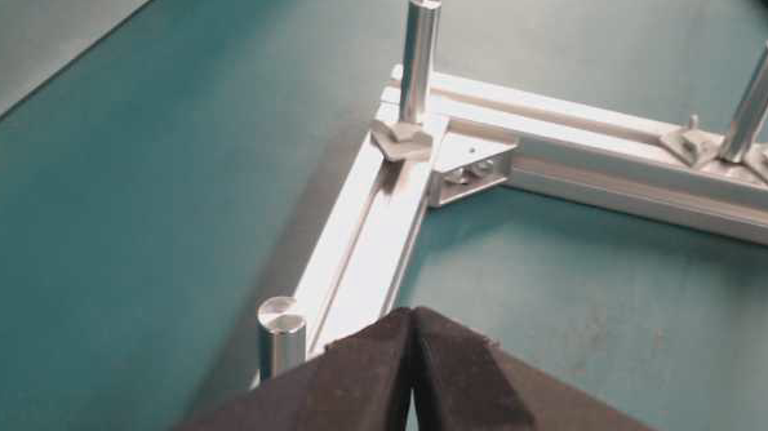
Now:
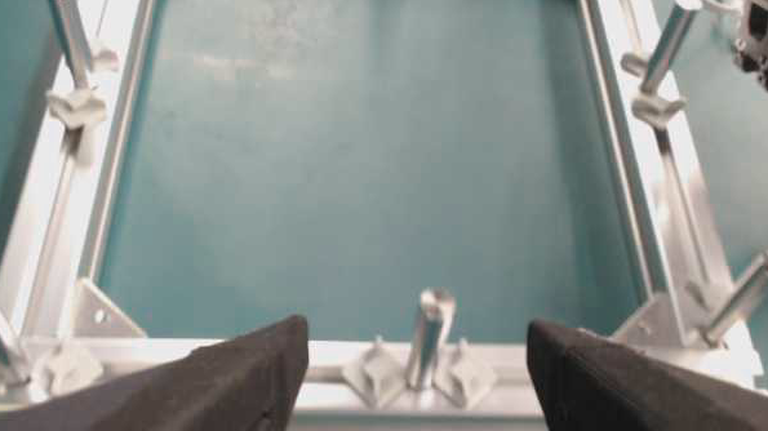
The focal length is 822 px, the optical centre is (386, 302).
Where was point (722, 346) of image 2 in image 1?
out of view
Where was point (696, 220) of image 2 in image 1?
out of view
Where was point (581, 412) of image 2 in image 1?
on the gripper
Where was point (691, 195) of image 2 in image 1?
out of view
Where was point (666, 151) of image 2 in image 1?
out of view
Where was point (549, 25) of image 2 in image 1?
out of view
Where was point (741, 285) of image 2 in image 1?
out of view
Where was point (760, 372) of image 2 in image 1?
out of view
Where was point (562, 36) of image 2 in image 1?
out of view
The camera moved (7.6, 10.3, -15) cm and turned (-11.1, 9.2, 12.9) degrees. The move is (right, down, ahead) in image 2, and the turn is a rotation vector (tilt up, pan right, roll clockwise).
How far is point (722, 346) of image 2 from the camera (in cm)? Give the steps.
Same point in image 1: out of view, so can't triangulate
Depth ≈ 33.4 cm
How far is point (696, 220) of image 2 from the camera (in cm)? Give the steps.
Same point in image 1: out of view, so can't triangulate
Depth ≈ 37.0 cm
